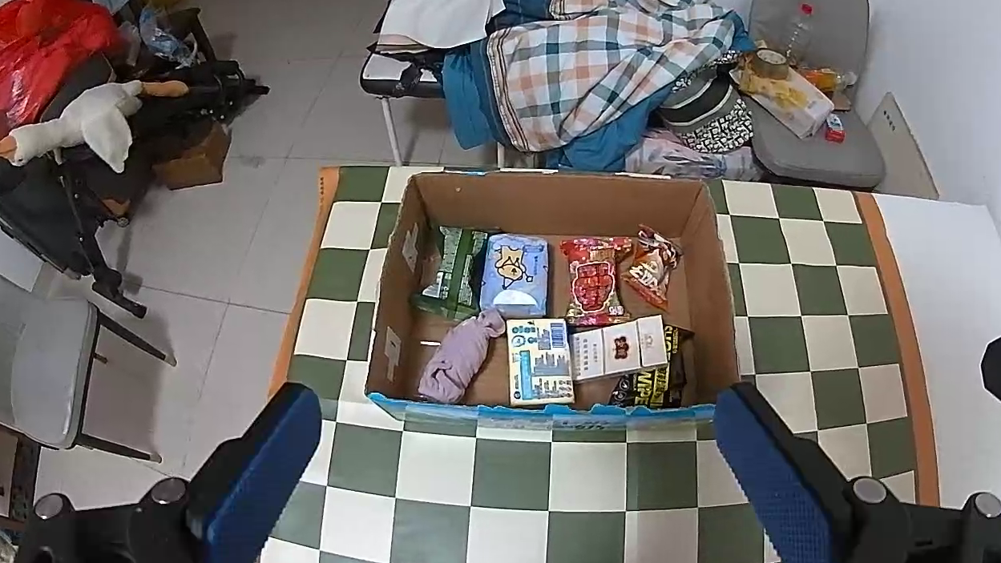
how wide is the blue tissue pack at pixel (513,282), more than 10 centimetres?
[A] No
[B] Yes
A
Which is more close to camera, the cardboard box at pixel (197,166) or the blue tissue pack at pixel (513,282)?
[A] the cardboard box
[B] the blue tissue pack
B
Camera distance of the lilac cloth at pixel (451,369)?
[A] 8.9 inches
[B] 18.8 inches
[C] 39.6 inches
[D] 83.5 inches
B
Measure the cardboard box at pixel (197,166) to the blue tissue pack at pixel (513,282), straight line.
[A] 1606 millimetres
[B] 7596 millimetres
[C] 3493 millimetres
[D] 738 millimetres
A
